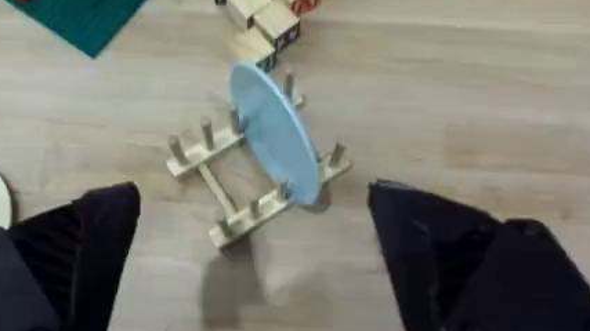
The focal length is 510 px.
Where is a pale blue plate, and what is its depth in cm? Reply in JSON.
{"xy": [277, 137], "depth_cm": 35.9}
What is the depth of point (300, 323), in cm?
38.5
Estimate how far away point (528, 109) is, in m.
0.43
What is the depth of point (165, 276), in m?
0.40
